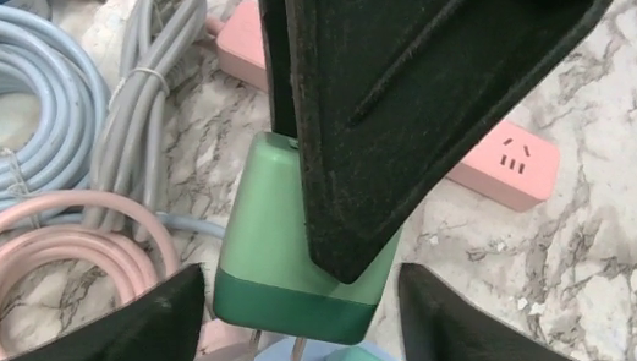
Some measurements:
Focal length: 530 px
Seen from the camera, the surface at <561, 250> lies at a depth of 346 mm.
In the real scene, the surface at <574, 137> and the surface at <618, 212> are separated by 62 mm, point to point.
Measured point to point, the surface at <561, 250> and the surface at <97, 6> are 346 mm apart.
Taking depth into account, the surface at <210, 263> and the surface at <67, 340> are 211 mm apart.
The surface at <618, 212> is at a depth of 367 mm.
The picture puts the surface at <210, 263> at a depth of 300 mm.
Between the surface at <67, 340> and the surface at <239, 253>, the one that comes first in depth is the surface at <67, 340>.
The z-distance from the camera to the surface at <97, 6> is 355 mm.
